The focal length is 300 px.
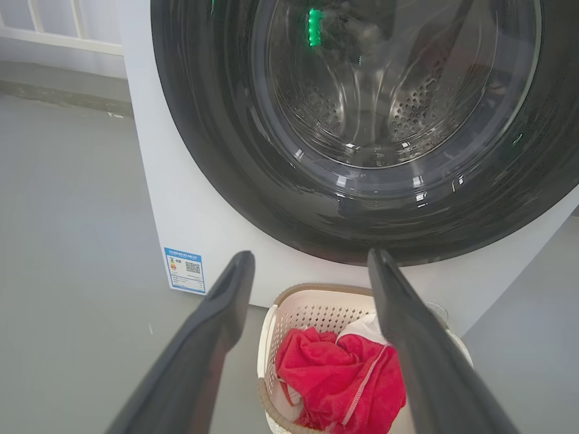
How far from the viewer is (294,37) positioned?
13.40 inches

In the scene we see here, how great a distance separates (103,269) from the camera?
0.611m

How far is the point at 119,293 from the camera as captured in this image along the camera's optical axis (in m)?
0.577

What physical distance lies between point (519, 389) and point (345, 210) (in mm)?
580

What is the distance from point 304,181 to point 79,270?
0.500m

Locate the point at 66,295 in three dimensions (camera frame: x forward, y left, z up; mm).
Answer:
(557, 415, -146)

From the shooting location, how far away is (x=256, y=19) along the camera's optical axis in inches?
12.35

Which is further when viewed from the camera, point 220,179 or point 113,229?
point 113,229

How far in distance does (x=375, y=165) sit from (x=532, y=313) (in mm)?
736

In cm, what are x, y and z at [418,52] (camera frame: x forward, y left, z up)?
(33.9, -15.2, 19.5)

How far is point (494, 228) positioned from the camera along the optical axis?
1.199 feet

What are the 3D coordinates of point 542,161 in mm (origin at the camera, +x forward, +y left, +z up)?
(323, -301, 67)

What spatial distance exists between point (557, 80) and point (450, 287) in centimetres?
32.9

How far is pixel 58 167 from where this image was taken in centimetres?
81.5

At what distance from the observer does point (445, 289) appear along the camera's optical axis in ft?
1.583

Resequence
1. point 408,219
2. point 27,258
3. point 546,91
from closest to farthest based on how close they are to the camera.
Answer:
point 546,91 < point 408,219 < point 27,258

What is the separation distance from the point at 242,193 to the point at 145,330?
335 millimetres

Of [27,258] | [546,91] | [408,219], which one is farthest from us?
[27,258]

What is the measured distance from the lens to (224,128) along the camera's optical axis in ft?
1.175

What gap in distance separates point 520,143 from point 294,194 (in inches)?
11.58

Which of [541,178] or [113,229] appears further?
[113,229]

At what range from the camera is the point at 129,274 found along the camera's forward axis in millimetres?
613

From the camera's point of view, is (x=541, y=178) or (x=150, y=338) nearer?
(x=541, y=178)
